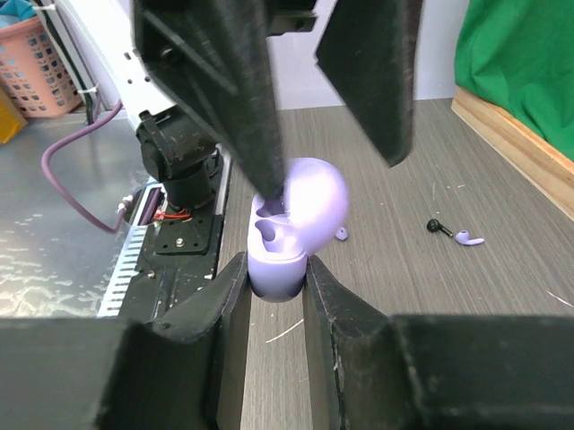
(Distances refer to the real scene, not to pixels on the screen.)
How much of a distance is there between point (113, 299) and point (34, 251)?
0.159 m

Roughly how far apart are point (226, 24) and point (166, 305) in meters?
0.356

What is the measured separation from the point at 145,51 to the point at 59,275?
0.403 metres

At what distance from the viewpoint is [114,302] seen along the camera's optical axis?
40.6 cm

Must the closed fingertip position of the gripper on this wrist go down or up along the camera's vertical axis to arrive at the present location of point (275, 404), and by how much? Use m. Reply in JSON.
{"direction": "down", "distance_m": 0.152}

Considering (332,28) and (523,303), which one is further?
(523,303)

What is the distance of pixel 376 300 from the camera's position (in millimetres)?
383

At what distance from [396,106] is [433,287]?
0.974 ft

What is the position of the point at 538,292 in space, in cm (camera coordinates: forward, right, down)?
(37.3, 27.4, 7.9)

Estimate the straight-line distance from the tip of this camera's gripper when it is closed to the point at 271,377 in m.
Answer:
0.230

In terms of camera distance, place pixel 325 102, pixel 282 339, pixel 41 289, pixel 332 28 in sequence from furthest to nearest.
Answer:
pixel 325 102 → pixel 41 289 → pixel 282 339 → pixel 332 28

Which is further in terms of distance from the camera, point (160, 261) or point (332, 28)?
point (160, 261)

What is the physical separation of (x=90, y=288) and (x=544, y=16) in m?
0.689

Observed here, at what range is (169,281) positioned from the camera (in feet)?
1.378

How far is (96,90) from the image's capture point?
693 millimetres

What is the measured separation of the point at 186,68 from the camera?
0.138m

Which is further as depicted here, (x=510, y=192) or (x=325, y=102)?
(x=325, y=102)

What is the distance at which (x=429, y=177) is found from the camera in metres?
0.509

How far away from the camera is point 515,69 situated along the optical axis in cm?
52.7

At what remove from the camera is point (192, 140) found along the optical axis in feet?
1.334

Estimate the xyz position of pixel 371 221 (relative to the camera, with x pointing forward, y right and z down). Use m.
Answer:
(0.461, 0.117, 0.004)

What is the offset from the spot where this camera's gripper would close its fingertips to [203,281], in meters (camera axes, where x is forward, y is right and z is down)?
(0.268, -0.092, 0.057)

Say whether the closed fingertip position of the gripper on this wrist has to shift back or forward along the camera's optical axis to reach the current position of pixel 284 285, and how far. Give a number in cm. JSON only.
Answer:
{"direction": "back", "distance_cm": 3.4}

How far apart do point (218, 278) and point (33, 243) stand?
48.9 cm

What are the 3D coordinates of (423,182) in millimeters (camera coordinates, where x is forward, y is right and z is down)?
(504, 203, -53)

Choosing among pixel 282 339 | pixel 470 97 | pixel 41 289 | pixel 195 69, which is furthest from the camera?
pixel 470 97

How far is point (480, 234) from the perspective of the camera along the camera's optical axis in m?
0.432
